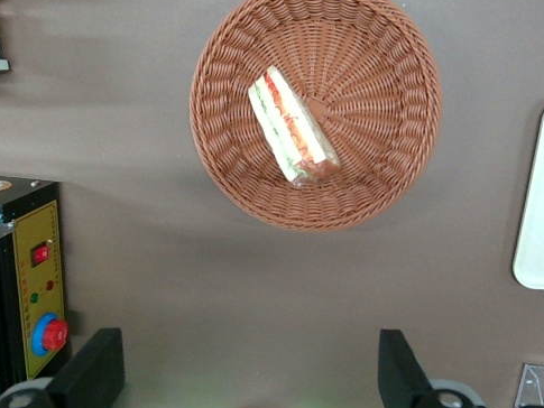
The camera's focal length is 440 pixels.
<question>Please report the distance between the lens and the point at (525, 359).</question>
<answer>Around 63.1 centimetres.</answer>
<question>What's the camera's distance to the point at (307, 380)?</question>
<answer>Around 67.4 centimetres.</answer>
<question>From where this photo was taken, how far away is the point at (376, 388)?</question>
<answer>Around 66.8 centimetres.</answer>
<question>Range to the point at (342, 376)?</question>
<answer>Around 66.6 centimetres.</answer>
